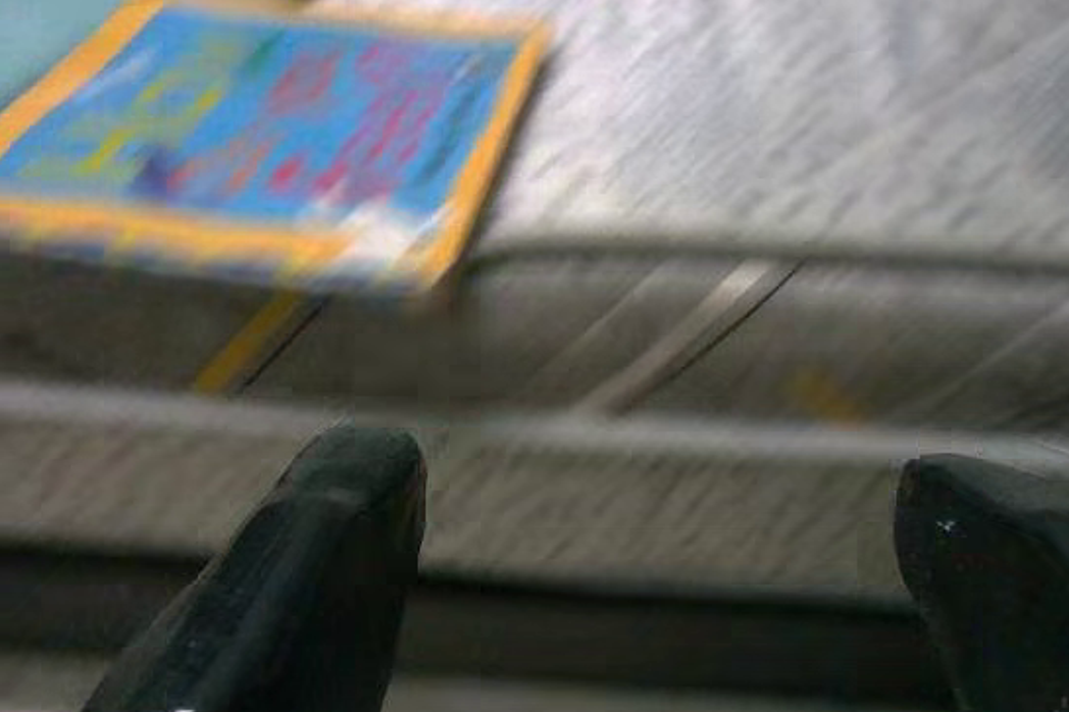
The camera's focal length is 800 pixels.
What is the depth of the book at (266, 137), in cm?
29.4
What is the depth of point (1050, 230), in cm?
26.4
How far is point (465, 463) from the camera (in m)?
0.312
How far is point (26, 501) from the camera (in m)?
0.367
